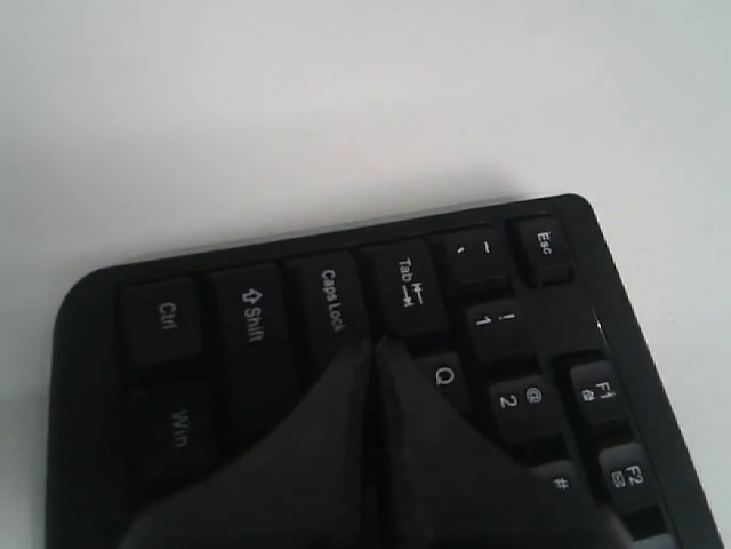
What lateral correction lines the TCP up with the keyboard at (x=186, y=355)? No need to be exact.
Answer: 4 cm to the left
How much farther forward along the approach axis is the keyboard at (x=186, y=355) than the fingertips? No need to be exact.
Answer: ~1 cm
